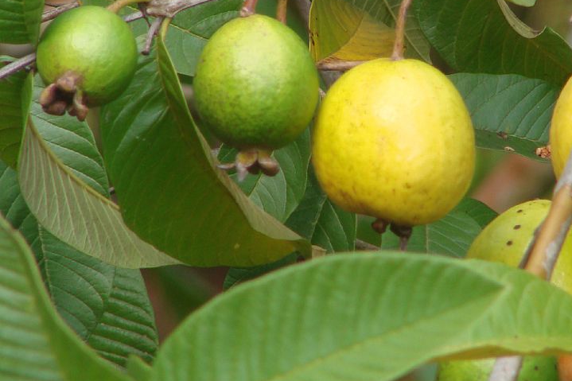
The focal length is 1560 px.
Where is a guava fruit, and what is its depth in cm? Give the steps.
Location: (394, 143)
Opposite edges: (350, 71), (441, 217)
Size in pixels = √((441 - 350)² + (217 - 71)²) = 172 px
Actual size ≈ 5.4 cm
Depth = focal length · actual size / size in pixels = 1560 · 5.4 / 172 = 49.0 cm
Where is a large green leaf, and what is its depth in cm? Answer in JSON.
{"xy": [346, 338], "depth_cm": 38.9}
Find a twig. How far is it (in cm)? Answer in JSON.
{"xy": [554, 235], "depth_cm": 43.5}
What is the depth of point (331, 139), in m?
0.49
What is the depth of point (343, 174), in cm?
49.0
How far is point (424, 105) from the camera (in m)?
0.48
